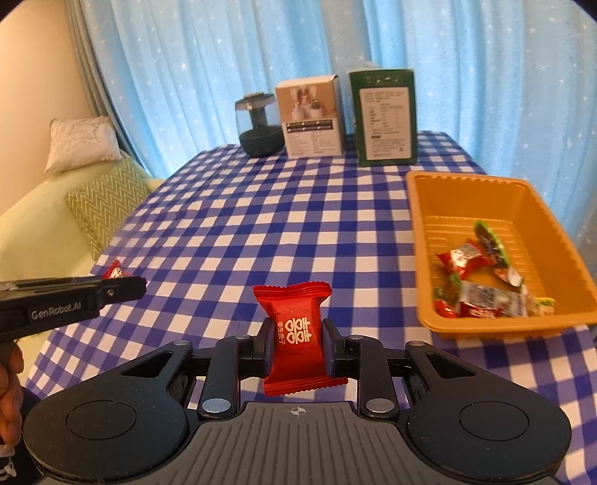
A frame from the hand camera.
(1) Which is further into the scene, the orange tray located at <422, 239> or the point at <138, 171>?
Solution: the point at <138, 171>
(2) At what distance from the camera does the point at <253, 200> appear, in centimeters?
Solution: ~51.7 centimeters
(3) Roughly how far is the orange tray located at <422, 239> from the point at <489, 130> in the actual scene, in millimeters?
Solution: ~690 millimeters
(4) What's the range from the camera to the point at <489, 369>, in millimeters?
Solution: ~209 millimeters
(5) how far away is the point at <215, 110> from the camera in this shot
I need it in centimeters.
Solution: ~100.6 centimeters
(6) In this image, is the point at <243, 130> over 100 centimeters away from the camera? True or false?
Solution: false
